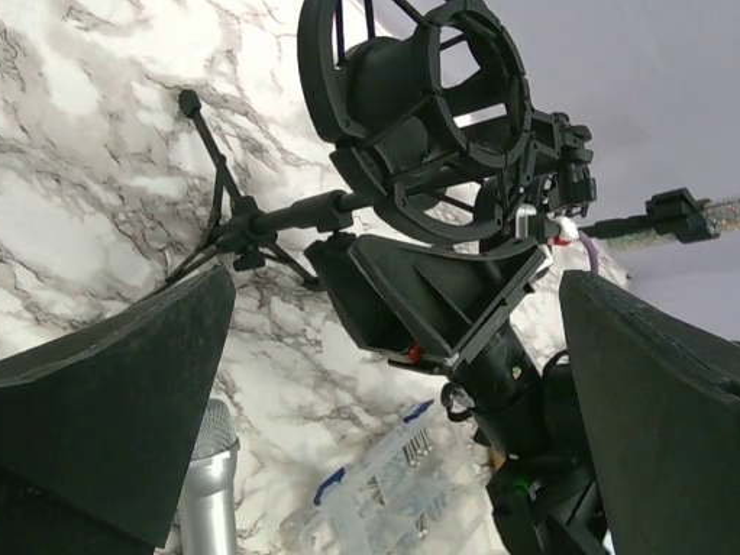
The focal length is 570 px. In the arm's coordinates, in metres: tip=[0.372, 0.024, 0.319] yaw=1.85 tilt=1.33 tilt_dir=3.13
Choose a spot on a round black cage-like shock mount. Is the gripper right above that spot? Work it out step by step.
Round black cage-like shock mount: pixel (380, 99)
Where the gripper would land: (26, 348)
Error right in the image ≈ -0.007 m (measured in the arm's xy plane; from this camera angle, the point appears right of the landing spot)
Error up in the image ≈ 0.053 m
Image right, in the arm's axes = (cos(yaw), sin(yaw)) = (cos(1.85), sin(1.85)) = (-0.276, 0.961)
Image up, in the arm's axes = (-sin(yaw), cos(yaw)) = (-0.961, -0.276)
Move = error right * image right + error up * image up = -0.007 * (-0.276, 0.961) + 0.053 * (-0.961, -0.276) = (-0.049, -0.021) m
Goal = tip + move = (0.372, 0.024) + (-0.049, -0.021) = (0.323, 0.003) m
Distance to move = sqrt((-0.049)^2 + (-0.021)^2) = 0.053 m
Lined up (within 0.02 m)? 0.053 >= 0.02, so no
